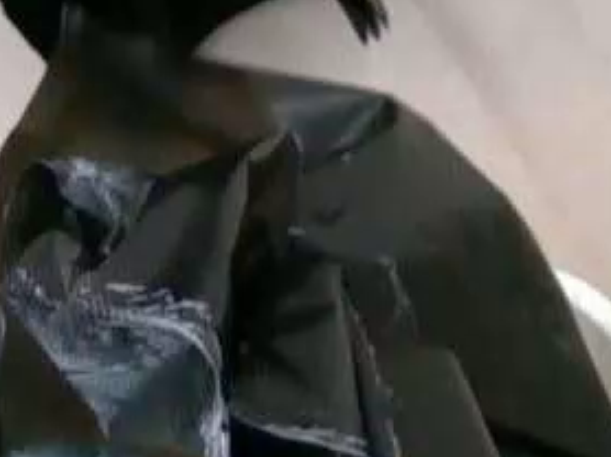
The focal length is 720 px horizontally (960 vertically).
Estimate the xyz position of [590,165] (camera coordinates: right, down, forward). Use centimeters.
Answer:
(20.0, -3.2, 52.8)

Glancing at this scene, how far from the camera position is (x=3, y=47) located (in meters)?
0.503

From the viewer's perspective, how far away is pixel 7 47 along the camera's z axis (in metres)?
0.503

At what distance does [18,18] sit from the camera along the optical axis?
0.451 meters

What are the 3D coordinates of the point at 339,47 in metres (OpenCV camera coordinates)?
(0.022, -0.090, 0.493)

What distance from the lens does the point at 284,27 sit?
1.599ft

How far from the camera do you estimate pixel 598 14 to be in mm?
472

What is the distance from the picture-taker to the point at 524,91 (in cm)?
50.2

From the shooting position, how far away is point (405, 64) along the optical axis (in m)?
0.498

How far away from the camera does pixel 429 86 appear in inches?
19.87

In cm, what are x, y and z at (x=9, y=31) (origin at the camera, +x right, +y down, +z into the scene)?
(-20.7, -10.3, 49.6)

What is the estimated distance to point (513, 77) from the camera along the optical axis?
49.8 cm
